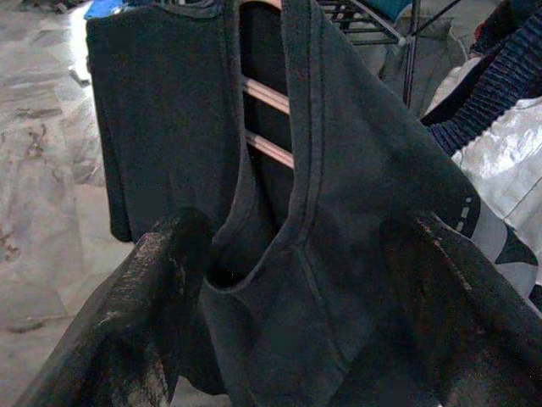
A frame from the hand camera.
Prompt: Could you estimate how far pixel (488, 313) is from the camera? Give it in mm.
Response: Pixel (488, 313) sits about 60 millimetres away.

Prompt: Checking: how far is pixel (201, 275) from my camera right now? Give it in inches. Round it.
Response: 4 inches.

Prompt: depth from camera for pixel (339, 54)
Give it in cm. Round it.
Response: Somewhere near 15 centimetres.

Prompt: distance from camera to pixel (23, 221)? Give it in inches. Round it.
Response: About 39 inches from the camera.

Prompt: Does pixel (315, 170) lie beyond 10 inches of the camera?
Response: No.

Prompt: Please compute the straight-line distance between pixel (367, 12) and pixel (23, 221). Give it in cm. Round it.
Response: Close to 112 centimetres.

